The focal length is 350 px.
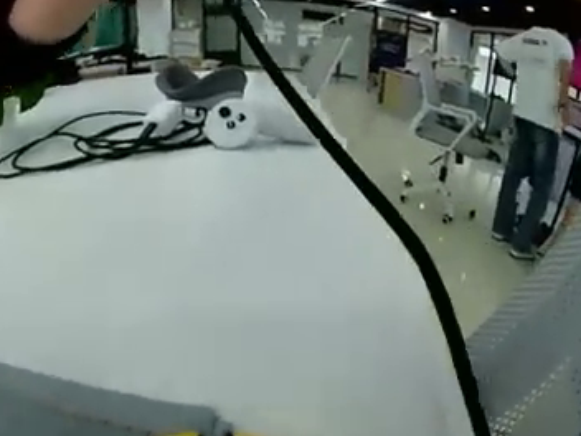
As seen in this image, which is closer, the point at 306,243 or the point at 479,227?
the point at 306,243

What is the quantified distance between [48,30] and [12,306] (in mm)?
157

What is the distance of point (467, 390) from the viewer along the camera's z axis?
0.14 metres

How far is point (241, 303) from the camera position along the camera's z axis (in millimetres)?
182

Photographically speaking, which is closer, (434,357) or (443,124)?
(434,357)

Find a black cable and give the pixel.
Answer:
(86,139)

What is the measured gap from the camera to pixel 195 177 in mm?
329

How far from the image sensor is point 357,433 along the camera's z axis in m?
0.12

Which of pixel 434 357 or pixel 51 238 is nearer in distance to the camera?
pixel 434 357

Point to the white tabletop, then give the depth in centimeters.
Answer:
[208, 271], 20.3 centimeters

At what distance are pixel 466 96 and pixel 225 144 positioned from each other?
19.377ft

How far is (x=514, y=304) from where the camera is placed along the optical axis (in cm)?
15.6

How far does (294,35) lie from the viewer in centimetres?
573.2

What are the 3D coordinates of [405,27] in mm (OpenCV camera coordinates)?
(2248, -3587, 5599)

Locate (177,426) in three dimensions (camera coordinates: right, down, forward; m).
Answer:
(-0.040, 0.077, 0.109)

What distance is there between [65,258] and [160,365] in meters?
0.12

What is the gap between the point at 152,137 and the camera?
40.4 centimetres

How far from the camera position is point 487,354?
0.508 feet

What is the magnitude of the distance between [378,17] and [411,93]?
6.264 feet
